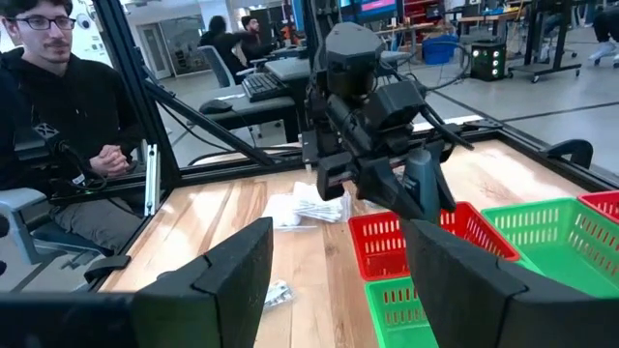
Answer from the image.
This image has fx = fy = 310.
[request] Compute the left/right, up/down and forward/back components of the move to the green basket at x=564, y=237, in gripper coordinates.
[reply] Right by 29.4 cm, then down by 14.5 cm, then forward by 22.8 cm
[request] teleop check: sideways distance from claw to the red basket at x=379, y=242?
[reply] Right by 7.9 cm
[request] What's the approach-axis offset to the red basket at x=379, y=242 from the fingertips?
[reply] 25.6 cm
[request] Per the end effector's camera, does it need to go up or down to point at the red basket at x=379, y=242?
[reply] Down
